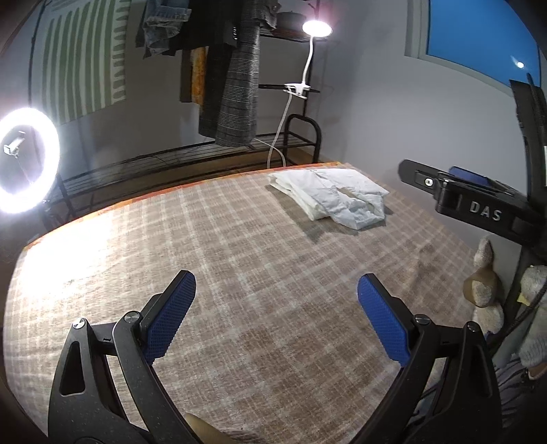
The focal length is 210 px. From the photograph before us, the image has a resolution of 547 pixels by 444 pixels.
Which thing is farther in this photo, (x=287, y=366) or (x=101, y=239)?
(x=101, y=239)

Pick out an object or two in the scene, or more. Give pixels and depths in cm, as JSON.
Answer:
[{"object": "folded white garment", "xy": [330, 196], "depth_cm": 47.6}, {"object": "checked blanket", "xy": [222, 260], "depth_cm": 33.6}]

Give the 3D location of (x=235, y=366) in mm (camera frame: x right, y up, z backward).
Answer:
(-46, -176, -203)

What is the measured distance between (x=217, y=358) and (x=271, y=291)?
0.128 metres

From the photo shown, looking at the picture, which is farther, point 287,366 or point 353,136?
point 353,136

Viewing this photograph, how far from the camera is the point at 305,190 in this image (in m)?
0.491

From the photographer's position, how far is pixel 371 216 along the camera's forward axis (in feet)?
1.527

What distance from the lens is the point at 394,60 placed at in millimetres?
823

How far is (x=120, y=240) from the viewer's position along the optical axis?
0.343 m

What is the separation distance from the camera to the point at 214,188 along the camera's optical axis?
0.515m

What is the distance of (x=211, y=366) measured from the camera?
20.0cm

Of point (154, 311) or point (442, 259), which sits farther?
point (442, 259)

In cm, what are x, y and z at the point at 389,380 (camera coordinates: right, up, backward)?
(14.9, -20.9, -18.1)

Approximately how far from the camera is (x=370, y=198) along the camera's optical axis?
496mm

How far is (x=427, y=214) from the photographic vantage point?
0.532m

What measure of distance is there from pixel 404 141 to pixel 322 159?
0.722 meters

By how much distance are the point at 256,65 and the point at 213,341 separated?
765mm

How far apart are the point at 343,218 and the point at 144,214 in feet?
1.462
